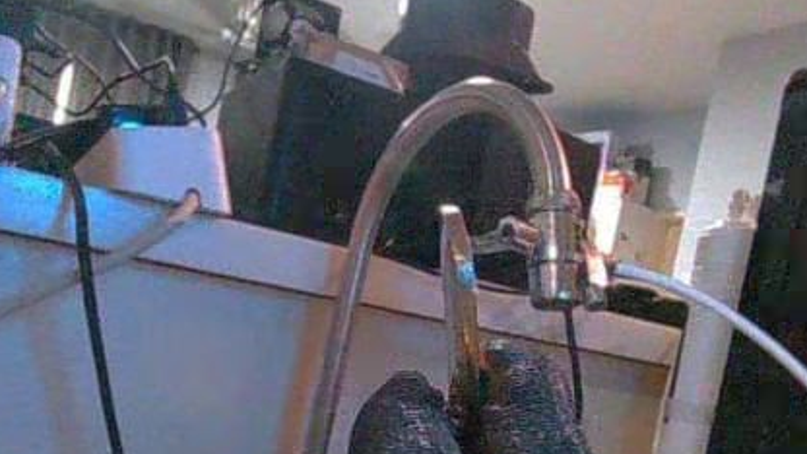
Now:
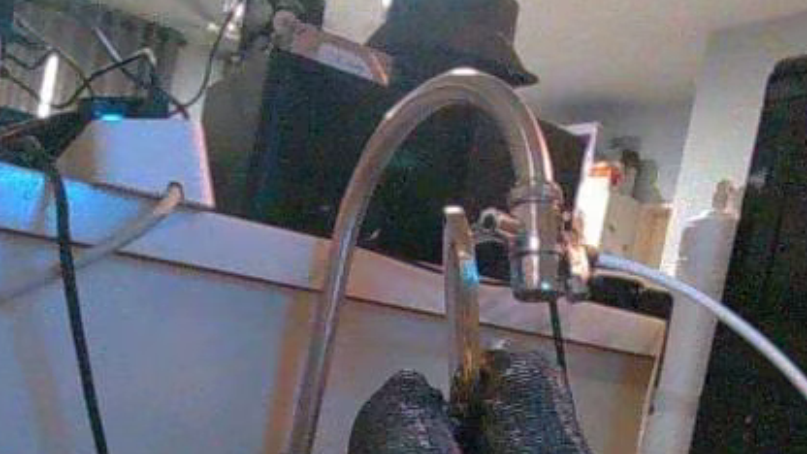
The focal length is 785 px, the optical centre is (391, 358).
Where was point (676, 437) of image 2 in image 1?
[691, 447]
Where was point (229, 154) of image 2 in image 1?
[246, 161]
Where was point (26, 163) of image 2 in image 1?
[45, 170]
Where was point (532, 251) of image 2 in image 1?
[550, 259]
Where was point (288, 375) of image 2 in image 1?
[302, 382]
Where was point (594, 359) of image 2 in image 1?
[609, 368]
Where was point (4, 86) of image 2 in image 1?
[22, 93]
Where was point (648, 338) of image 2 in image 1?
[663, 347]
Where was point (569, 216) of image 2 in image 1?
[585, 224]
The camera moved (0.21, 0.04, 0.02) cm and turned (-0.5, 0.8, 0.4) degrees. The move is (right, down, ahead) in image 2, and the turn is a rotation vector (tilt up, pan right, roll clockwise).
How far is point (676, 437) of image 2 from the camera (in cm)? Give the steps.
Same point in image 1: (691, 447)
Lens distortion: small
With the camera's turn undone = (691, 447) rotated by (0.5, -0.8, -0.4) degrees = (679, 438)
Disparity in x = 679 - 676 = 3 px, too small to triangulate
Estimated depth ≈ 62.4 cm
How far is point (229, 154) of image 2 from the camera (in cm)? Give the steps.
Same point in image 1: (246, 161)
Lens distortion: small
With the camera's turn undone = (246, 161) rotated by (0.5, -0.8, -0.4) degrees = (233, 154)
Disparity in x = 233 - 229 = 4 px, too small to triangulate
Estimated depth ≈ 62.6 cm
